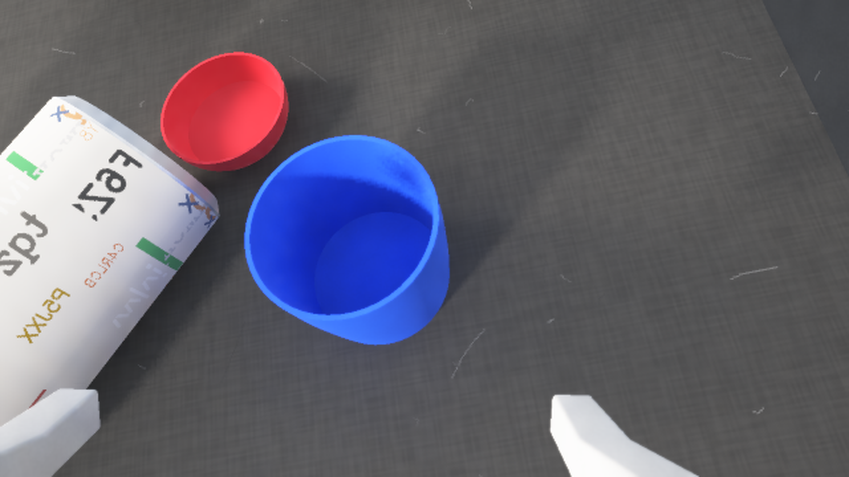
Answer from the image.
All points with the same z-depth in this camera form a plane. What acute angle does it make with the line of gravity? 65°.
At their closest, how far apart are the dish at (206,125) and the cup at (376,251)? 41 millimeters.
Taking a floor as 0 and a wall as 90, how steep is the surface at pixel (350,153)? 88°.
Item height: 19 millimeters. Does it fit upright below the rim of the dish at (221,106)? No.
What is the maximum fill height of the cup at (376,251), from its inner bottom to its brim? 44 millimeters.
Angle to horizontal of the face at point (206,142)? 0°.
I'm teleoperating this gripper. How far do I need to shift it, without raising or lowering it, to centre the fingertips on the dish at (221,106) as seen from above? 144 millimeters.
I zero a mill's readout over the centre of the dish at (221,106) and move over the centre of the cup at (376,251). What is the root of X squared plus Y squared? 94 millimeters.
